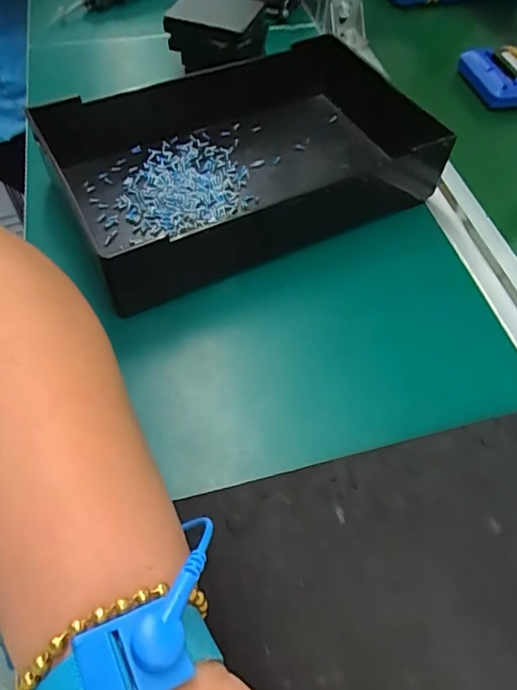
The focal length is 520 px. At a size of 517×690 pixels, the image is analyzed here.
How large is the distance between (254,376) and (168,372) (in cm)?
5.2

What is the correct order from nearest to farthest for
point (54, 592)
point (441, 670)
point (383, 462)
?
point (54, 592), point (441, 670), point (383, 462)

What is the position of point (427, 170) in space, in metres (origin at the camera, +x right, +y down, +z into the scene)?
(0.119, -0.123, 0.364)

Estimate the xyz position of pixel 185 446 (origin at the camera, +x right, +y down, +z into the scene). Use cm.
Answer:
(-3.9, 5.5, 27.8)

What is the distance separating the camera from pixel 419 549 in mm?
243

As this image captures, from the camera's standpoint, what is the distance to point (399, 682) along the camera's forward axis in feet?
0.696

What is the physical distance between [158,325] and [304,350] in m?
0.094

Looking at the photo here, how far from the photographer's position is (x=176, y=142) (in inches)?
15.93

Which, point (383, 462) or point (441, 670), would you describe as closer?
point (441, 670)

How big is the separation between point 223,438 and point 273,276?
4.76 inches

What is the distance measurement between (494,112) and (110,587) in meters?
0.522

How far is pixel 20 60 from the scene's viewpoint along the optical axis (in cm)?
63.8

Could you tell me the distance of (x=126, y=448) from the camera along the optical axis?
21.5 cm

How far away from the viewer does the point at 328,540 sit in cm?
24.2

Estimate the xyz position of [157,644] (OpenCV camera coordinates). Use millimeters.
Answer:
(-32, 94, 162)

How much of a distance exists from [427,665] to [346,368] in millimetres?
157

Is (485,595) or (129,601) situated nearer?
(129,601)

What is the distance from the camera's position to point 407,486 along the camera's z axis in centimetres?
26.0

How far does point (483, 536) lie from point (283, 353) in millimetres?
146

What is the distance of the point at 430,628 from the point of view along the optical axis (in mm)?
224

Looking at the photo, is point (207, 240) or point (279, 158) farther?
point (279, 158)

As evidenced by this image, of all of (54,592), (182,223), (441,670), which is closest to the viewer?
(54,592)

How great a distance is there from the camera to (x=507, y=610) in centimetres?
23.0
